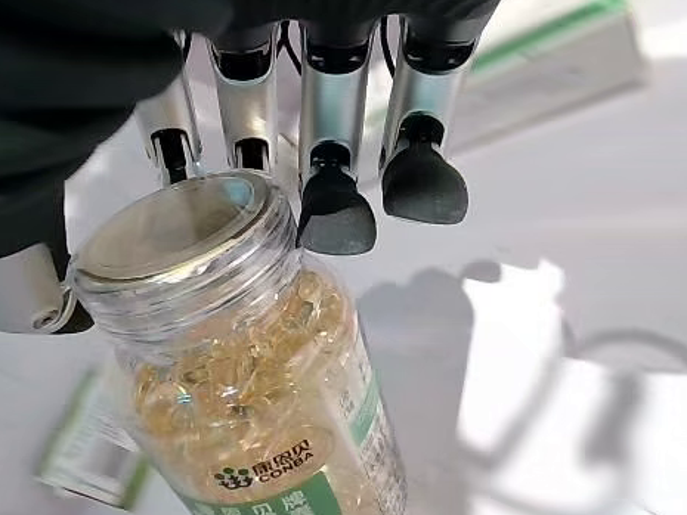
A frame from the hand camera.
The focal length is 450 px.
(1) Estimate the camera's range to the spot at (133, 338).
Solution: 7.1 centimeters
(2) Estimate the camera's range to the spot at (355, 453).
Solution: 8.4 centimeters
(3) Estimate the camera's range to the spot at (306, 446).
Solution: 7.5 centimeters
(4) Estimate the camera's range to the spot at (316, 374).
Solution: 7.6 centimeters
(5) Estimate the camera's range to the spot at (194, 318).
Solution: 7.0 centimeters
